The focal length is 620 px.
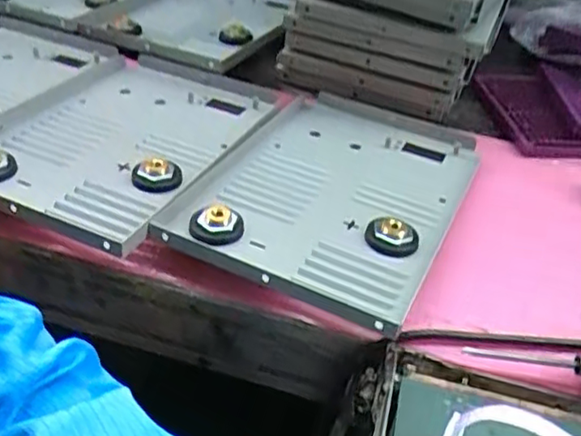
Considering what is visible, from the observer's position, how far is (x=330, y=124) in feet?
1.886

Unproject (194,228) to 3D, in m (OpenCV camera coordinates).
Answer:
(-0.067, 0.008, 0.430)

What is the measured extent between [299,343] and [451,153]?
0.815 ft

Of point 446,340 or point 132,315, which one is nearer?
point 446,340

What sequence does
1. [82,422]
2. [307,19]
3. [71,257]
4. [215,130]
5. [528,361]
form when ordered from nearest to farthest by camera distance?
[82,422], [528,361], [71,257], [215,130], [307,19]

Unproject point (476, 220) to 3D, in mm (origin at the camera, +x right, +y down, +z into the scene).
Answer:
(181, 2, 605)

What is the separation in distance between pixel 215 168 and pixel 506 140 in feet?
0.959

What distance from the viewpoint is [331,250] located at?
43.6 centimetres

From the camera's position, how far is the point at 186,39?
659 mm

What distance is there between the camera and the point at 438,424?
357 mm

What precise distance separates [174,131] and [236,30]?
18.3 cm

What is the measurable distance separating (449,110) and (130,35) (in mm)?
335

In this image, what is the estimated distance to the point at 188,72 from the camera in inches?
24.04

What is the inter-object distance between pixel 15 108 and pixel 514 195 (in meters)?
0.459

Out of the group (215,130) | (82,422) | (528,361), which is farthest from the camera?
(215,130)

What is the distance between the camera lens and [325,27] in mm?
598

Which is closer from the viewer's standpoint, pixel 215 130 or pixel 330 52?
pixel 215 130

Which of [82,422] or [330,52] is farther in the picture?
[330,52]

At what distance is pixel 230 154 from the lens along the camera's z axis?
1.737ft

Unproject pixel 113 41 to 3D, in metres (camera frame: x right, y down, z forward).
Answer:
(-0.182, -0.182, 0.632)

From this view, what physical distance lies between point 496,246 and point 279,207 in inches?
9.63

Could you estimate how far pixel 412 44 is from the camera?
1.857 ft

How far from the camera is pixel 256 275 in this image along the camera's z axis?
39.7cm
